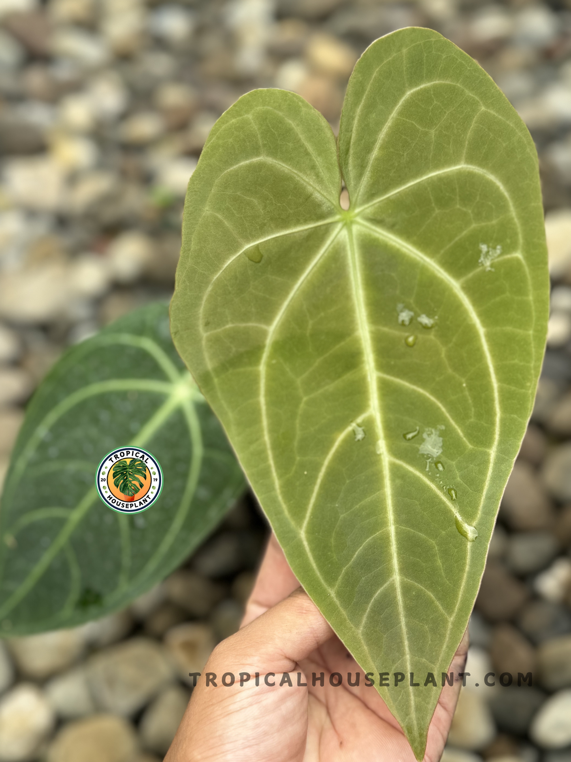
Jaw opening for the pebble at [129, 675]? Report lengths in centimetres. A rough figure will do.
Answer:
It measures about 4 cm.
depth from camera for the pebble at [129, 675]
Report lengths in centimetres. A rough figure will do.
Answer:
Approximately 56 cm.
